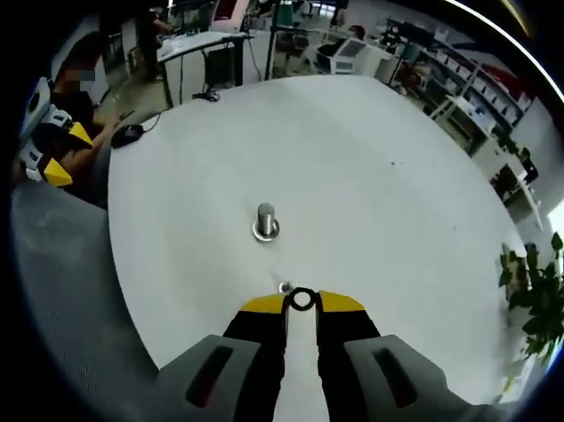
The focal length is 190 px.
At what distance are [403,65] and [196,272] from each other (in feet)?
15.624

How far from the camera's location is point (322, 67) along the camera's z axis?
164.5cm

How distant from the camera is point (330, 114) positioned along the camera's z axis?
1.460ft

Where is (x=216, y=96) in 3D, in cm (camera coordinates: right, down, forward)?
(-19.4, -32.6, 44.4)

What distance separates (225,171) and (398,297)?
0.350 meters

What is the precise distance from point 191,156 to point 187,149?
0.029m

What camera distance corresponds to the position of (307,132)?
0.388m

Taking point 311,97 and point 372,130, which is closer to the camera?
point 372,130

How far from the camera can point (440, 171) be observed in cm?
39.8

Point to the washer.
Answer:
(302, 300)

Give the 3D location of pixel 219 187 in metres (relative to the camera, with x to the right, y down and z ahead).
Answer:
(-0.103, -0.039, 0.296)

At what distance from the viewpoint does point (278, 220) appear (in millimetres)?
275

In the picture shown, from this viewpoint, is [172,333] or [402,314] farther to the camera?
[402,314]

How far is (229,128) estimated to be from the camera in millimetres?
376

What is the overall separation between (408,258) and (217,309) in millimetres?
303

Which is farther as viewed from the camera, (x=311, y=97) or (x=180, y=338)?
(x=311, y=97)

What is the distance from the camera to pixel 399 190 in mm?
332

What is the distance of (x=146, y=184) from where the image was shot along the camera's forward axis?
286mm
